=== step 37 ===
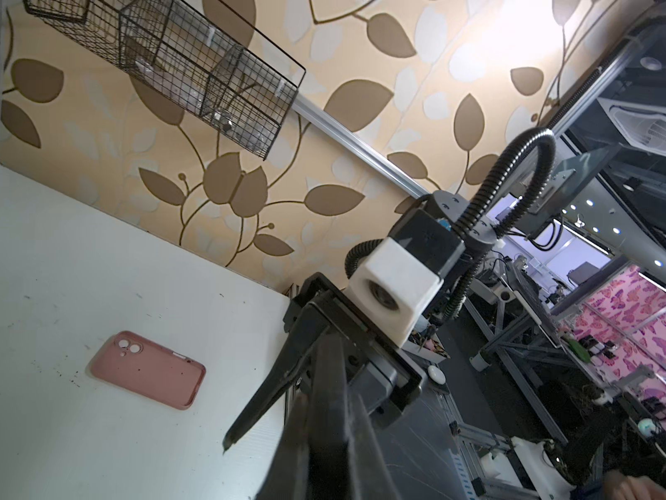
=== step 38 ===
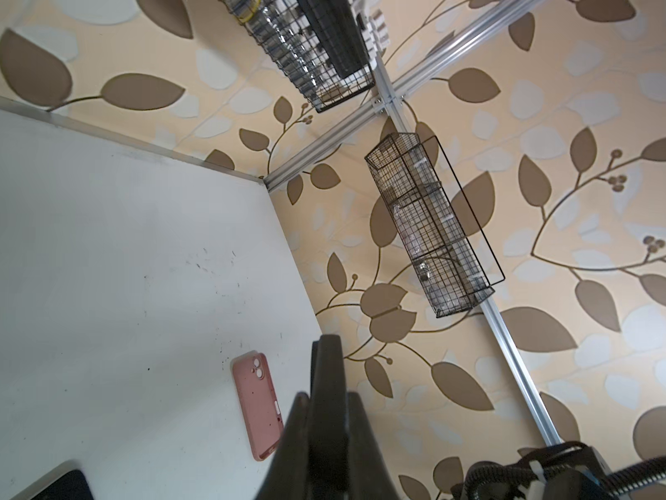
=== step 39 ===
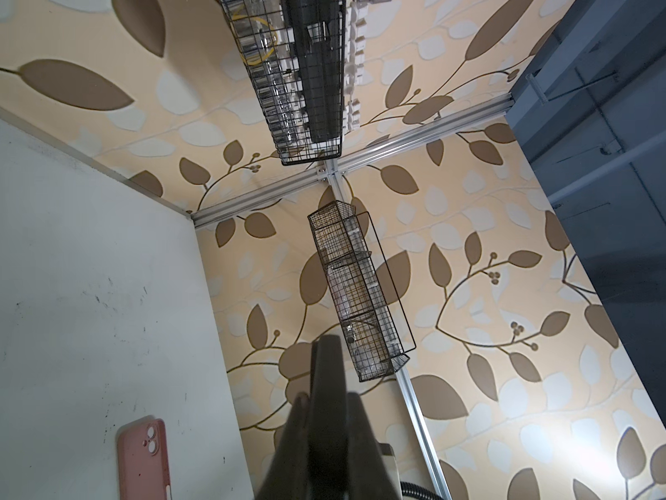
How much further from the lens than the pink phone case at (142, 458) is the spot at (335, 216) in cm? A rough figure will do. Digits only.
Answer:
37
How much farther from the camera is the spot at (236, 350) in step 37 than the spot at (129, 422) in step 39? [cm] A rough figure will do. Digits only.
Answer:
17
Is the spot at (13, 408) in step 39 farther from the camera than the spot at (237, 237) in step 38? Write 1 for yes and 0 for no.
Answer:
0
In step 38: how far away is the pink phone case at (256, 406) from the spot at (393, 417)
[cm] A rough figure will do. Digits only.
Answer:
44
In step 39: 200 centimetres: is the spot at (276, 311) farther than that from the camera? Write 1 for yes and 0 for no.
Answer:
0
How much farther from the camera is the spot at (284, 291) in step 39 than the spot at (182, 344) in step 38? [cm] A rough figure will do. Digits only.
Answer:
36
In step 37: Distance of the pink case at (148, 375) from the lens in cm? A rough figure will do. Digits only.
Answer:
43
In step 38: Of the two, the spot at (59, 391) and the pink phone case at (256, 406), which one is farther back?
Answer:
pink phone case at (256, 406)
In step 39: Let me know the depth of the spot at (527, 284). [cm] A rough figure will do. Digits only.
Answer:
73
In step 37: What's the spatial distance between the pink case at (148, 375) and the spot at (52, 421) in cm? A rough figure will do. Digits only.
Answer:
11
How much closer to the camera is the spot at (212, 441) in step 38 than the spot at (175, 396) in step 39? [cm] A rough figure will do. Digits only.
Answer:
9
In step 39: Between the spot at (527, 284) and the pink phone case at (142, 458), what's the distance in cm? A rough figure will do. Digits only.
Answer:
86
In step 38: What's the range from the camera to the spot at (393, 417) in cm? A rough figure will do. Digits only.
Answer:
76
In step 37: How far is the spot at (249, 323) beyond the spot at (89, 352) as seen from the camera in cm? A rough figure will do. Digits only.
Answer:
21
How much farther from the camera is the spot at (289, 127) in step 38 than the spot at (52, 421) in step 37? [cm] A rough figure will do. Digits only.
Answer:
36
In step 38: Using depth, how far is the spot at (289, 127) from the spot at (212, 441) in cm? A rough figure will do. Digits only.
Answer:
62
